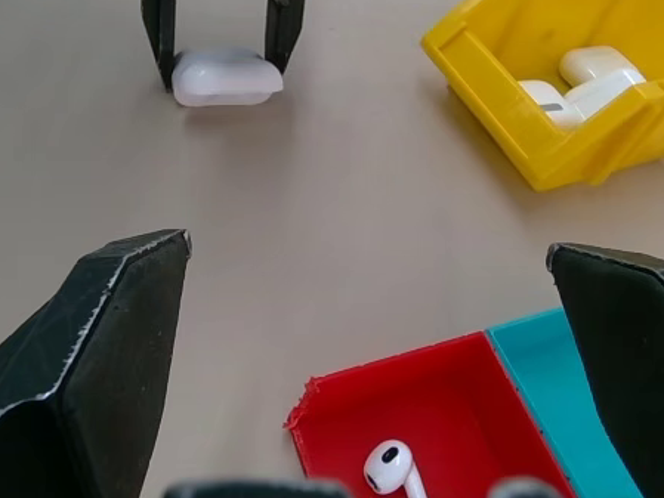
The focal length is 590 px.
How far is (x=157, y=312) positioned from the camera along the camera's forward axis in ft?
0.273

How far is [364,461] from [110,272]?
167 mm

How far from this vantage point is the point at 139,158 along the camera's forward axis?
28.2 cm

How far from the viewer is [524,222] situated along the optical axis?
1.047 feet

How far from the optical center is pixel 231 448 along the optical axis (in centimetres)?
21.0

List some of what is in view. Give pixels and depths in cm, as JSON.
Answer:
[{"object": "case", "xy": [228, 80], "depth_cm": 29.9}]

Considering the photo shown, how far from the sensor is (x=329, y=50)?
0.369 m

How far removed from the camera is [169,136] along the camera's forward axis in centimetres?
29.6

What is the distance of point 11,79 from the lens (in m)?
0.293

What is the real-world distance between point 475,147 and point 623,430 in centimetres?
28.3

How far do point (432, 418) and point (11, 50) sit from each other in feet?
0.924

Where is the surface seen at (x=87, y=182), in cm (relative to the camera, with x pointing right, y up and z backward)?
(-11.2, 3.1, -26.7)

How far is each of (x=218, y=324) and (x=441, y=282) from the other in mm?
107

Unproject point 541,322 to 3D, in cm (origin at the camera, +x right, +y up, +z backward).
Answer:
(8.9, -3.1, -24.9)

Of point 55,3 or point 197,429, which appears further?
point 55,3

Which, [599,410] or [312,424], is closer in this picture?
[599,410]

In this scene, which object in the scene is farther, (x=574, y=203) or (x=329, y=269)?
(x=574, y=203)

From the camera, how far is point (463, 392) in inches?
9.40
